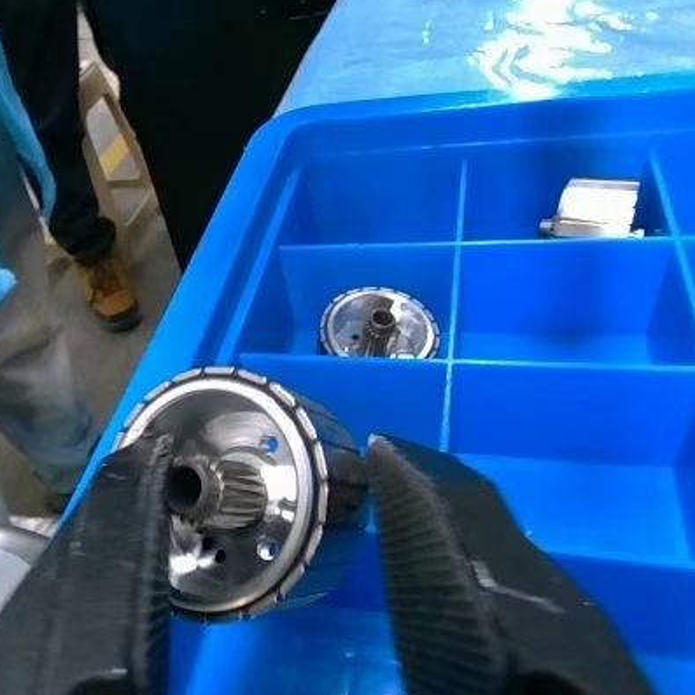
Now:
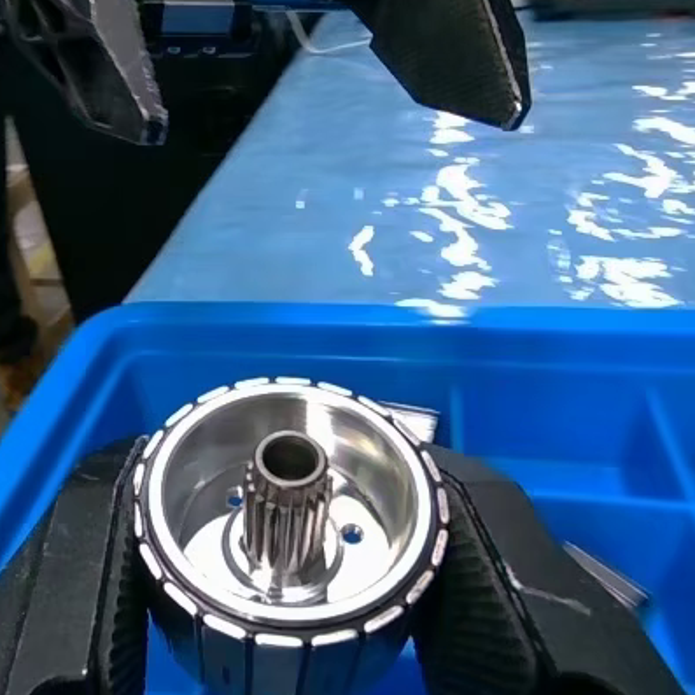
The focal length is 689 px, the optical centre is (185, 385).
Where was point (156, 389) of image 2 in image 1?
[333, 191]
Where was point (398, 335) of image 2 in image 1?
[591, 107]
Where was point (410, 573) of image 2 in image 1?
moved
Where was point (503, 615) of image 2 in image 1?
on the gripper
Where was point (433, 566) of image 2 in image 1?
on the gripper
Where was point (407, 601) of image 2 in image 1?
on the gripper
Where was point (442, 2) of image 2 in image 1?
out of view
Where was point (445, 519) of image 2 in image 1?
on the gripper
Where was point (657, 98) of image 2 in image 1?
out of view
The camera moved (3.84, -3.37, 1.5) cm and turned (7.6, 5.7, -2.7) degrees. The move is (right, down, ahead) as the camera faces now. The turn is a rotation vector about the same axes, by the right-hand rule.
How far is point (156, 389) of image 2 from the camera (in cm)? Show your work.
Same point in image 1: (333, 191)
Lens distortion: small
With the camera's turn undone = (333, 191) rotated by (-7.6, -5.7, 2.7) degrees = (266, 294)
Disparity in x = 266 - 156 = 110 px
Pixels from centre = 266 - 185 = 81 px
Depth = (focal length * move right - pixels from centre * move ahead) / disparity = (689 * 3.84 - 81 * 1.5) / 110 = (2645.76 - 121.5) / 110 = 2524.26 / 110 = 22.9 cm
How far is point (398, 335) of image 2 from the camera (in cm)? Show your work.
Same point in image 1: (591, 107)
Lens distortion: too large to triangulate
Estimated depth: about 20.1 cm
